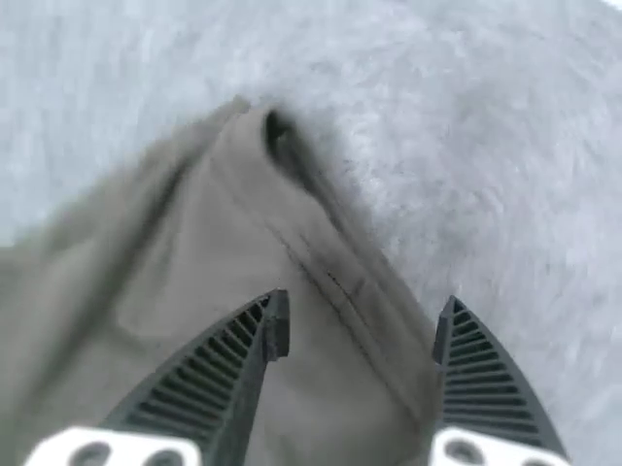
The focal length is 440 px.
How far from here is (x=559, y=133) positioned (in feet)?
0.680

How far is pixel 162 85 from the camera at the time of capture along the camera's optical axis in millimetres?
174

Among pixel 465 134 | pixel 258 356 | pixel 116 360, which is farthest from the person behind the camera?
pixel 465 134

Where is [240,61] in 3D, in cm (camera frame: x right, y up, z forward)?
(-3.3, 7.1, 18.0)

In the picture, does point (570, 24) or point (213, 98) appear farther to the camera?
point (570, 24)

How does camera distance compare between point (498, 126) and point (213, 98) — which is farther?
point (498, 126)

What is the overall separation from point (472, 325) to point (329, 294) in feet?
0.220

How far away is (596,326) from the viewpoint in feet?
0.672

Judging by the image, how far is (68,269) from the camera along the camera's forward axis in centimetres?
15.2

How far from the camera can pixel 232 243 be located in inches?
6.55

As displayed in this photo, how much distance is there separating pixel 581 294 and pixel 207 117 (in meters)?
0.185

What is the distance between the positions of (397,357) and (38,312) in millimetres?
129

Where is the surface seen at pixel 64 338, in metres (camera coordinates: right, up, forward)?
(-0.088, -0.036, 0.151)

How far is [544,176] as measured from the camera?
0.671 feet

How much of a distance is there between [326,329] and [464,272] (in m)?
0.069

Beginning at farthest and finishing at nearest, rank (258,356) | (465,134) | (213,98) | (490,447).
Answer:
1. (465,134)
2. (213,98)
3. (258,356)
4. (490,447)

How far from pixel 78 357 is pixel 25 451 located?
0.034m

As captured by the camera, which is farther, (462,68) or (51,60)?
(462,68)

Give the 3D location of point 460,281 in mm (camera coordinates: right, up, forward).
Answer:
(62, -21, 194)

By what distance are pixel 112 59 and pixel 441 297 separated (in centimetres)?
16.6

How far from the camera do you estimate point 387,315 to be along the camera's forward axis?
0.561 feet

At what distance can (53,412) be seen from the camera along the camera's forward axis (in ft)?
0.492

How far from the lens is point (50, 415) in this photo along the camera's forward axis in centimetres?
14.9
